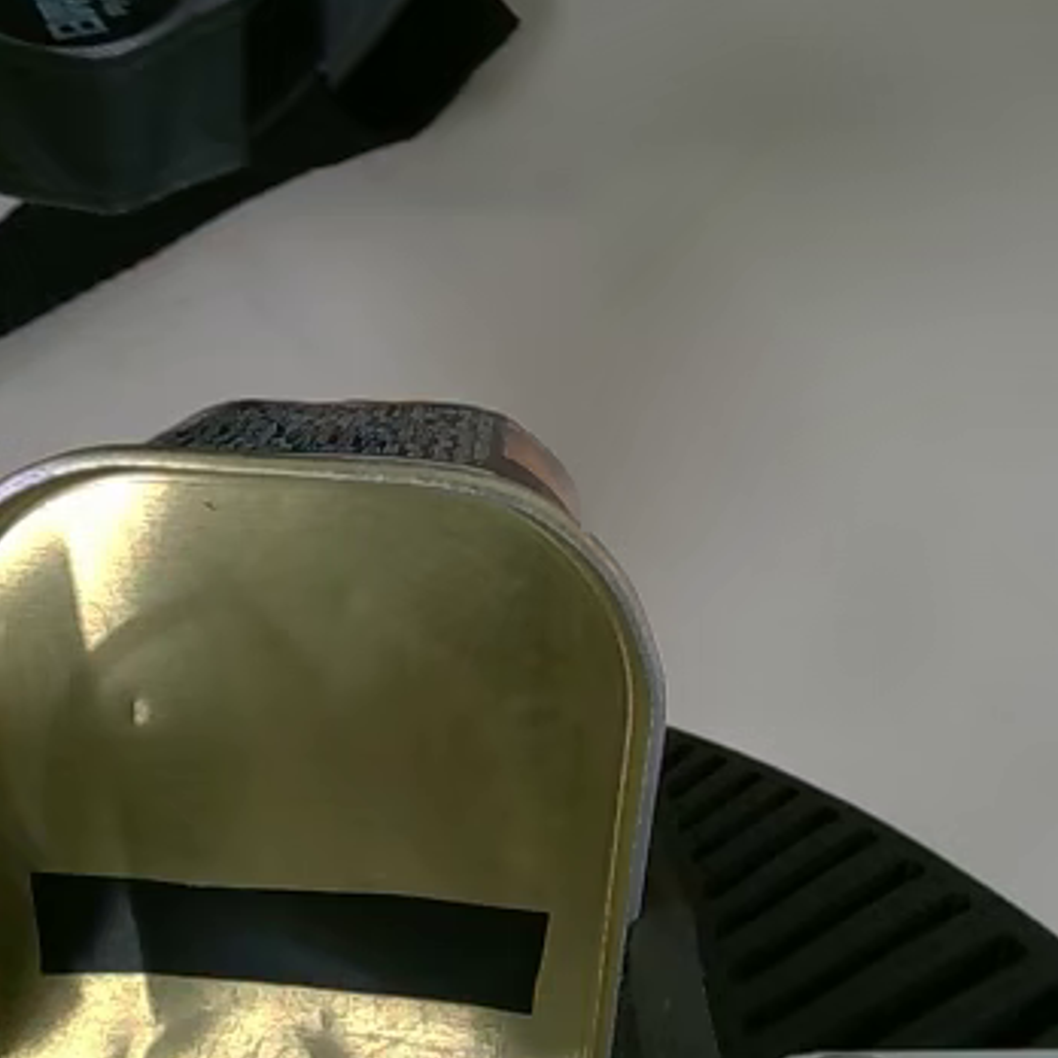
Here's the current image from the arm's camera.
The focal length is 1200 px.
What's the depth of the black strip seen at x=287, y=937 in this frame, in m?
0.095m

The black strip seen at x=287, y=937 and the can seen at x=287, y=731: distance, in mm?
17mm

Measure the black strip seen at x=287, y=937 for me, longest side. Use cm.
4.0cm

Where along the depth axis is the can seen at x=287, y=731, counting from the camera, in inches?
3.6in

